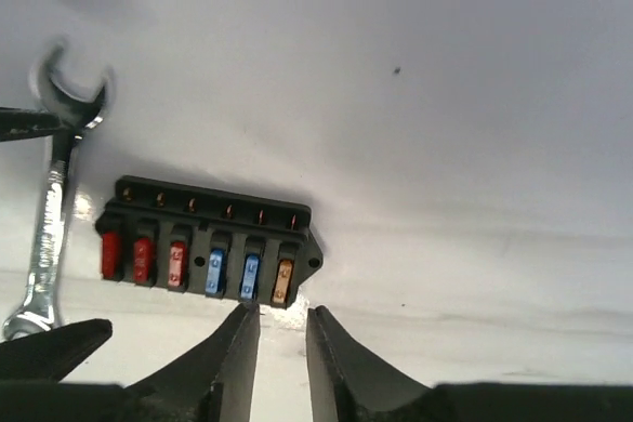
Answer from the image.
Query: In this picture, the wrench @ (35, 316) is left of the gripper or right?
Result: left
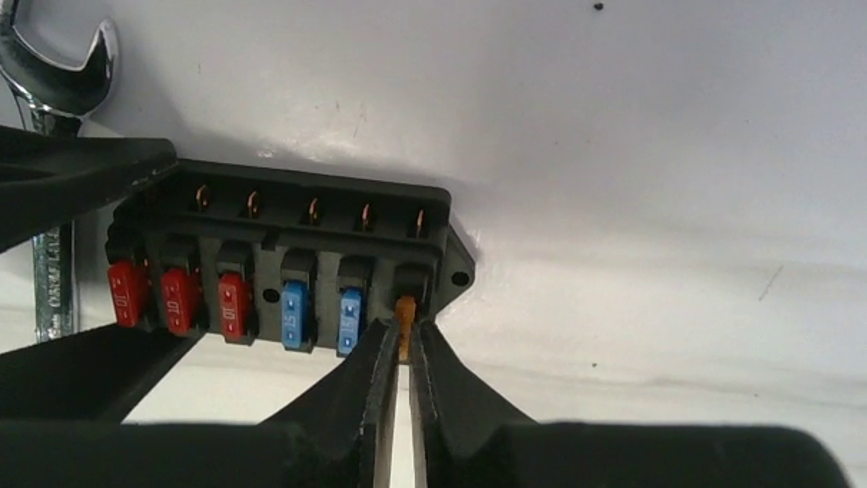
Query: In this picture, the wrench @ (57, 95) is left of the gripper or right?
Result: left
